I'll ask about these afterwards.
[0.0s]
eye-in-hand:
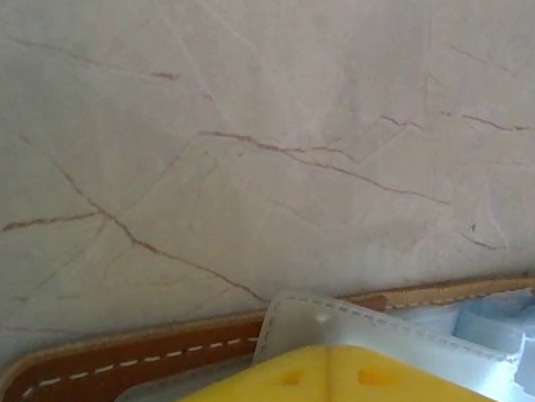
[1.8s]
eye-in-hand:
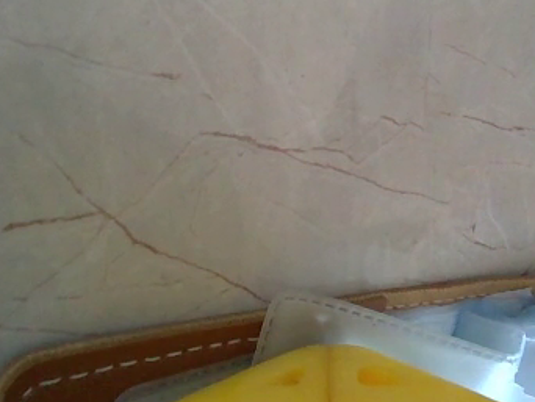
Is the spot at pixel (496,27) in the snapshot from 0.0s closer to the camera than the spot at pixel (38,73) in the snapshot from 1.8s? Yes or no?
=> no
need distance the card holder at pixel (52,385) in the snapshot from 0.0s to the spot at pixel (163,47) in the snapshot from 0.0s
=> 4.1 cm
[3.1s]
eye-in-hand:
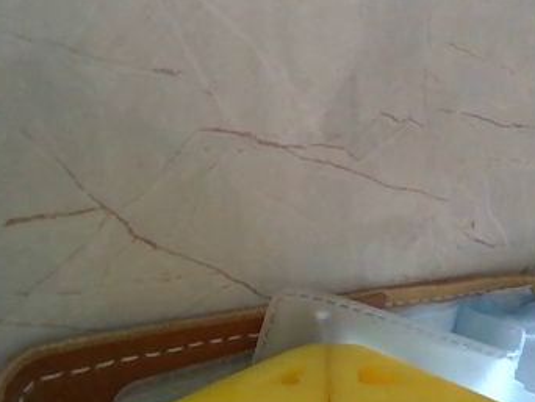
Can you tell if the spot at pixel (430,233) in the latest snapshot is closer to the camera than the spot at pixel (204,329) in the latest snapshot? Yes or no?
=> no
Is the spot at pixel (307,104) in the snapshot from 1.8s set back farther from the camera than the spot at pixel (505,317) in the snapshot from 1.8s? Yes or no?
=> no
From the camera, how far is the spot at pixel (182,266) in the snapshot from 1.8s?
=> 8.2 cm
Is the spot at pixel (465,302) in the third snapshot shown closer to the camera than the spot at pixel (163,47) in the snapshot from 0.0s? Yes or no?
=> no
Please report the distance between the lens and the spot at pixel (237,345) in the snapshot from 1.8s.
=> 8.9 cm
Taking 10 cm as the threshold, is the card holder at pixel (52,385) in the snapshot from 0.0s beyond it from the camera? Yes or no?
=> no
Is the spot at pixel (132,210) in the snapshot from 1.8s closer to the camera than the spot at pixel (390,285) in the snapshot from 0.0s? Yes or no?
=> yes
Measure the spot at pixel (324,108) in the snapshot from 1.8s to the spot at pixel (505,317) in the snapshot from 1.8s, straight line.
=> 5.6 cm
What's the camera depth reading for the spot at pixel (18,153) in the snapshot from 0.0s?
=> 6.6 cm
